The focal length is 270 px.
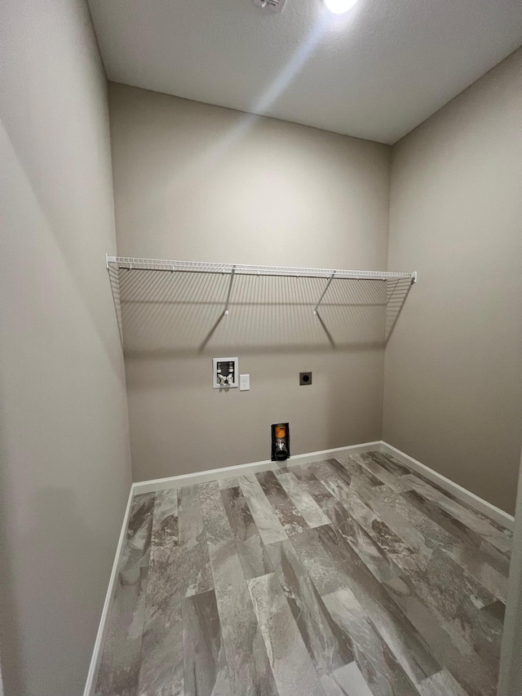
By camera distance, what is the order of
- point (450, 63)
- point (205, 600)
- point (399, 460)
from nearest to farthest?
point (205, 600)
point (450, 63)
point (399, 460)

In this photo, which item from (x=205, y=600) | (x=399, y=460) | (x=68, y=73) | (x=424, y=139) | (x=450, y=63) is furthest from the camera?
(x=399, y=460)

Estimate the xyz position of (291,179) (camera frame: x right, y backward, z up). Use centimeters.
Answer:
(21, -185, 117)

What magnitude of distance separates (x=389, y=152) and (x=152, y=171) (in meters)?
1.79

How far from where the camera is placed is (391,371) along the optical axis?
220 cm

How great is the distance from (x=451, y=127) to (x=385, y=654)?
2624mm

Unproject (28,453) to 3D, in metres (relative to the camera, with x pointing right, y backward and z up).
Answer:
(-0.47, -0.54, -0.21)

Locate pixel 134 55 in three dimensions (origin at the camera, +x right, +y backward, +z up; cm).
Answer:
(-63, -133, 146)

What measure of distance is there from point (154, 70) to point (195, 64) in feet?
0.75

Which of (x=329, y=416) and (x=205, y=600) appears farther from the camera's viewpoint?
(x=329, y=416)

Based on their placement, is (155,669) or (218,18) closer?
(155,669)

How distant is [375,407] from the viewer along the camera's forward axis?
2.29 metres

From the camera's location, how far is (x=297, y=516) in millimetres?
1552

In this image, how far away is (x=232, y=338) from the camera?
1839 millimetres

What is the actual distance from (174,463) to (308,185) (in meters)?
2.15

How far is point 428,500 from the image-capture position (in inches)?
66.2

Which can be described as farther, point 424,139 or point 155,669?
point 424,139

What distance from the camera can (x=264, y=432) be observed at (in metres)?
1.99

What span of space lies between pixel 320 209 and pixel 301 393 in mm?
1368

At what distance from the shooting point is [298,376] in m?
2.03

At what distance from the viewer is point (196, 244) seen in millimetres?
1701

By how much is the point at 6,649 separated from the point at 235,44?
2.12m

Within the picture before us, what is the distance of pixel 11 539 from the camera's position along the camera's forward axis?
457 millimetres
